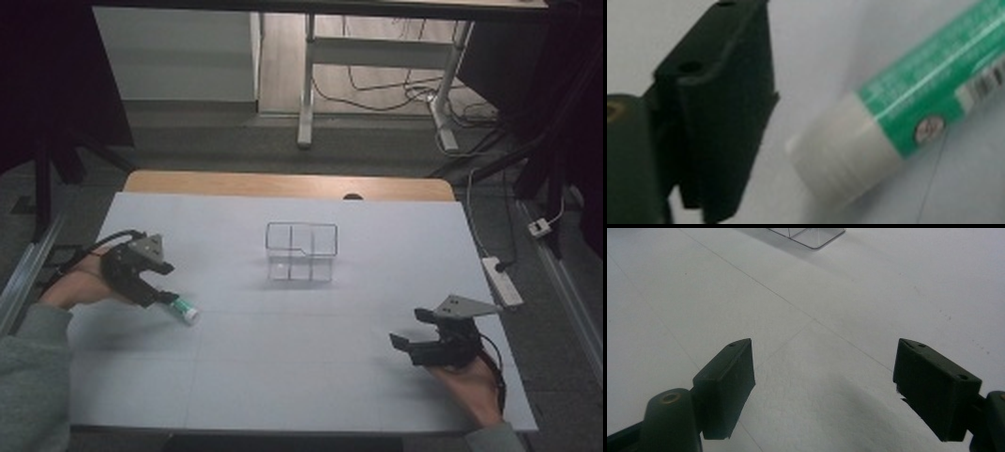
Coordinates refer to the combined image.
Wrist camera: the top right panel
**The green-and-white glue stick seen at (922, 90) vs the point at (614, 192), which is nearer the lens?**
the point at (614, 192)

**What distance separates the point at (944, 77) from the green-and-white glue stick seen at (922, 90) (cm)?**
approximately 0.7 centimetres

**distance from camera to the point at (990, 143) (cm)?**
approximately 14.5 centimetres

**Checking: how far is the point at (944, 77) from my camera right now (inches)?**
approximately 5.0 inches

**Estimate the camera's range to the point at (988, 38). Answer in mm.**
approximately 125 millimetres

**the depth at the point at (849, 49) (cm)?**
approximately 15.6 centimetres

